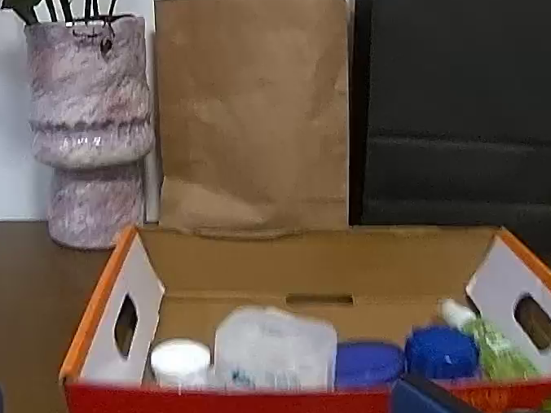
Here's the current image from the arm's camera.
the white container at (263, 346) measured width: 65 mm
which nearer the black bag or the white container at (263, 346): the white container
